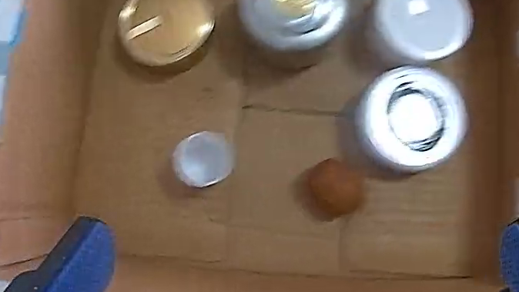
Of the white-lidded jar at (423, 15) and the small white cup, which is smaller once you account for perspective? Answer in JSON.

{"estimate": "small white cup"}

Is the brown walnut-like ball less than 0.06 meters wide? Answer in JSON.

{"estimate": true}

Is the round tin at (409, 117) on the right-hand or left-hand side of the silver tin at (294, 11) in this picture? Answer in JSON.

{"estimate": "right"}

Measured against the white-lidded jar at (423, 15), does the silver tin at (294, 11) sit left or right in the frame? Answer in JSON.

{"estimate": "left"}

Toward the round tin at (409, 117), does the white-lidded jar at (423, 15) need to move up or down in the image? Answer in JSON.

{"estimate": "down"}

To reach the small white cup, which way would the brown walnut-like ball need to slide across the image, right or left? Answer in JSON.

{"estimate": "left"}

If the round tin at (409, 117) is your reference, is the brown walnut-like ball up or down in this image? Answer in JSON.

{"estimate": "down"}

